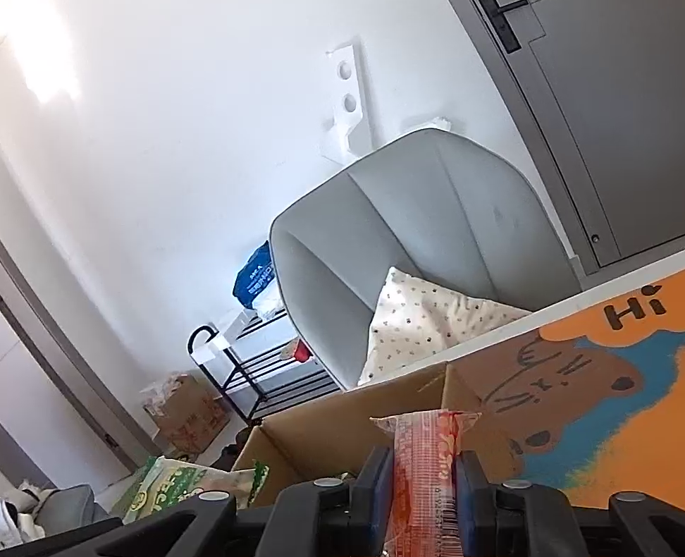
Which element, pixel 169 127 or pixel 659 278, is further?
pixel 169 127

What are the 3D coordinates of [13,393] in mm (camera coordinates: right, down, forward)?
(-1948, 593, 2589)

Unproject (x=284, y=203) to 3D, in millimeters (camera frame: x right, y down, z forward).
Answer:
(-225, -287, 1997)

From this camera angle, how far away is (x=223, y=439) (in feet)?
7.658

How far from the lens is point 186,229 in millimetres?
2167

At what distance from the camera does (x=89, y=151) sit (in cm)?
212.2

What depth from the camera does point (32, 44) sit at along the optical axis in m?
1.954

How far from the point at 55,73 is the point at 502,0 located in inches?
73.43

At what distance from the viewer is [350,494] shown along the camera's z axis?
10.1 centimetres

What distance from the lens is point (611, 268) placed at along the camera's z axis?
1.735m

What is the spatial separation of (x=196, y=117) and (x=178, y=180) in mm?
280

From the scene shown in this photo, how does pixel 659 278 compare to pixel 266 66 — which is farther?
pixel 266 66

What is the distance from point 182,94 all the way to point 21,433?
89.29 inches

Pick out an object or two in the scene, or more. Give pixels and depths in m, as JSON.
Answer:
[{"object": "orange-red sachet", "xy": [423, 467], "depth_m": 0.127}]

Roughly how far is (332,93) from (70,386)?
196.8 cm

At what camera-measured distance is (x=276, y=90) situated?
5.925ft

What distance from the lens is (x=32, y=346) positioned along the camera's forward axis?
2.419 meters

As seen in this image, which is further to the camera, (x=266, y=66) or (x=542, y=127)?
(x=266, y=66)
